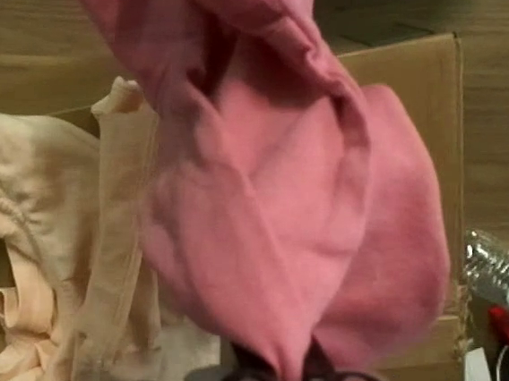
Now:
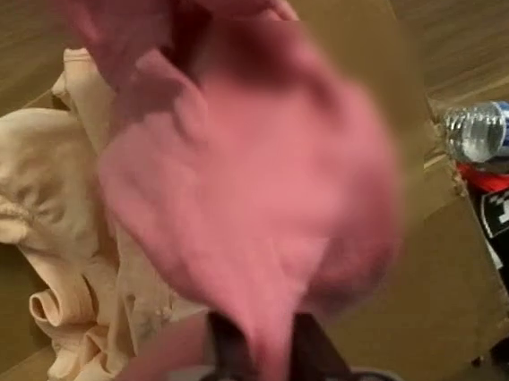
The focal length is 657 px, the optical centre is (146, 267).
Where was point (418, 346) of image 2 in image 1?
out of view
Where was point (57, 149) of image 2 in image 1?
[66, 171]
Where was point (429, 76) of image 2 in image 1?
[505, 210]
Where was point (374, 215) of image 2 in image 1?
moved
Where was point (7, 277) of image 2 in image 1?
out of view
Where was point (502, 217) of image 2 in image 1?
out of view
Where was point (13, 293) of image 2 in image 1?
out of view
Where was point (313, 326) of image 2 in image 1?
on the gripper
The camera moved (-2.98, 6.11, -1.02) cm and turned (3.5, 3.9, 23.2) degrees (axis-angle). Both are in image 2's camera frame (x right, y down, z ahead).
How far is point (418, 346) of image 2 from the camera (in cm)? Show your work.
Same point in image 1: out of view, so can't triangulate
Depth ≈ 51.6 cm
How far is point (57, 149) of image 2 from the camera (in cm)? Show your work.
Same point in image 1: (66, 171)
Lens distortion: small
With the camera's turn undone = (66, 171) rotated by (-3.5, -3.9, -23.2) degrees = (-2, 258)
Parallax in y = 258 - 149 = 109 px
Pixels from centre = 258 - 267 = -9 px
Depth = (focal length × move down - pixels from centre × move ahead) / parallax = (657 × 6.11 - (-9) × (-1.02)) / 109 = (4014.27 - 9.18) / 109 = 4005.09 / 109 = 36.7 cm
